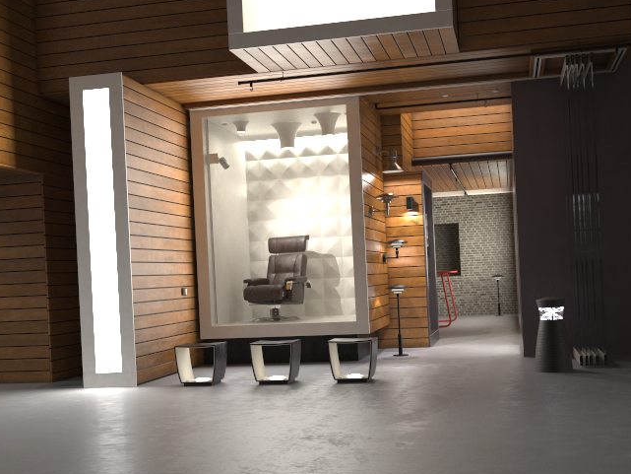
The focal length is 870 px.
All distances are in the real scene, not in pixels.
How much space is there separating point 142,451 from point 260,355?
10.9ft

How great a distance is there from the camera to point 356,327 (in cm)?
981

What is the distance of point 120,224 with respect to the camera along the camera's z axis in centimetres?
859

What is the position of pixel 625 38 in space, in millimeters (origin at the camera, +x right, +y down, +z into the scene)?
(2886, -1838, 8189)

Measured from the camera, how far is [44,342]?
365 inches

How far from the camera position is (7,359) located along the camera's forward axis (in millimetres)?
9395

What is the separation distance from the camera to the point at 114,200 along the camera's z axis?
8.61 metres

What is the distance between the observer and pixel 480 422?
5.59m

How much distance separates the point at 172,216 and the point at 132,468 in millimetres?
5273

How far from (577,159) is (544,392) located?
2.62 meters

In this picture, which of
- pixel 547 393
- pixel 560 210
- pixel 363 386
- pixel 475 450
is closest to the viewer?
pixel 475 450

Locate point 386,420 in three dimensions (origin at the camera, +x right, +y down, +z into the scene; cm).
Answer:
(48, 124, 584)

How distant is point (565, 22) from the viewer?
820cm

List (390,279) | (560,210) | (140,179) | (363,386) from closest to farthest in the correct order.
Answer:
(363,386)
(140,179)
(560,210)
(390,279)

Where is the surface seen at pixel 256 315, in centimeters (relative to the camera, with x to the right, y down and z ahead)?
(-80, 107, 1180)

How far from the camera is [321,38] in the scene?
7749 millimetres

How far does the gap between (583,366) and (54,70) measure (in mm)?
6224

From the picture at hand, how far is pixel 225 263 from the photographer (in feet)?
35.6

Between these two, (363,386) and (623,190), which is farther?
(623,190)

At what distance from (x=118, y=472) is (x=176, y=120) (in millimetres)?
6020

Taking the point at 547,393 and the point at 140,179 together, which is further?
the point at 140,179

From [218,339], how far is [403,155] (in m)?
3.49
